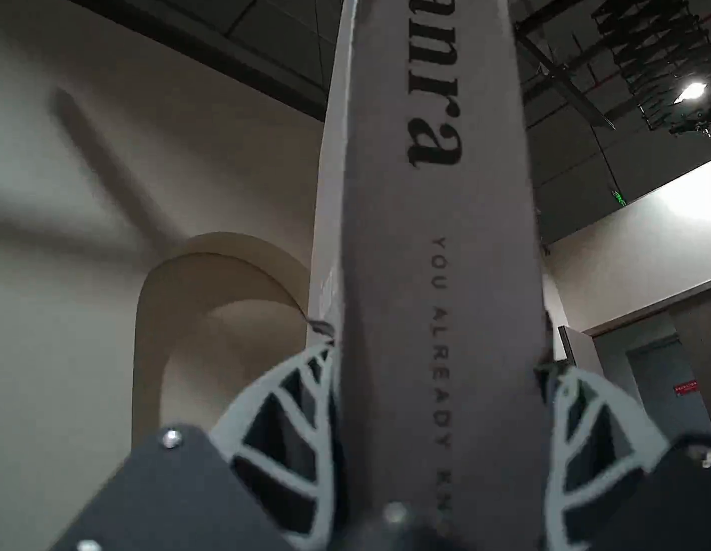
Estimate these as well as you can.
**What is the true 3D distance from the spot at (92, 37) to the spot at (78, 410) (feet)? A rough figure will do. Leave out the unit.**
4

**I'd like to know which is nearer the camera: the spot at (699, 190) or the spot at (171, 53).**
spot at (171, 53)

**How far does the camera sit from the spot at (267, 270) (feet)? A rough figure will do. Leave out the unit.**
7

